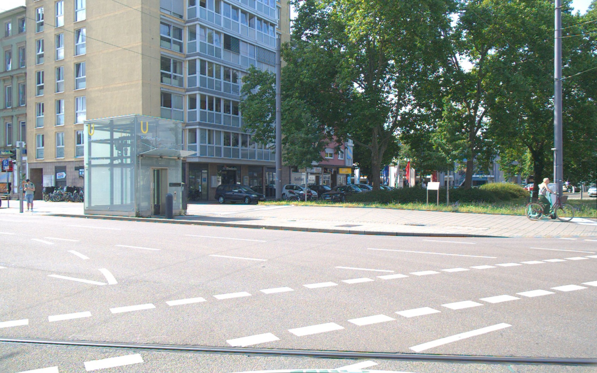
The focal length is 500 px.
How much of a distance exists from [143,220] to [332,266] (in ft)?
47.7

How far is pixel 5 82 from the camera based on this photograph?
49.5m

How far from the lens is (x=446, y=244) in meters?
12.4

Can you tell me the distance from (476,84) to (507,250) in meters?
33.7

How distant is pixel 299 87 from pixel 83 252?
2837 cm

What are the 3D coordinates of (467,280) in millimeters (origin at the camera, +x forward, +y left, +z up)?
(7701, -2520, -1424)

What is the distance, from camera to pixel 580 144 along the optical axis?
127ft

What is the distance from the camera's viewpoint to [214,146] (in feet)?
142

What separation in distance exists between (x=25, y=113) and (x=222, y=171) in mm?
19635

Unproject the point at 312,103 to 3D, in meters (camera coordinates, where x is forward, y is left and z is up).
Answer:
(41.79, -0.71, 6.30)

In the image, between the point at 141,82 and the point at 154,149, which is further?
the point at 141,82

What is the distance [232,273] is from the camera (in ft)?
27.5

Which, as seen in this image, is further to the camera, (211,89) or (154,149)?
(211,89)

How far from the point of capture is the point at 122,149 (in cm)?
2285

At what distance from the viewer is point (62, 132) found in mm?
44152

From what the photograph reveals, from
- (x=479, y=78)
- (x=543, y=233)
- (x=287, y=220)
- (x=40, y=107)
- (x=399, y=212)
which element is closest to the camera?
(x=543, y=233)

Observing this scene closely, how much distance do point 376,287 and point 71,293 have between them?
4373 millimetres

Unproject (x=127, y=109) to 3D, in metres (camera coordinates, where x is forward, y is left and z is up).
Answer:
(39.63, 13.84, 5.60)

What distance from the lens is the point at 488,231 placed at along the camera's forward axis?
54.0 feet

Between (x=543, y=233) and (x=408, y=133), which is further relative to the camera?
(x=408, y=133)

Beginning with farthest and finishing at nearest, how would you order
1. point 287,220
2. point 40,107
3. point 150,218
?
1. point 40,107
2. point 150,218
3. point 287,220

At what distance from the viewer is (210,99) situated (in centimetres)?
4343

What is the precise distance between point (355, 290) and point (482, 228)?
1200 centimetres
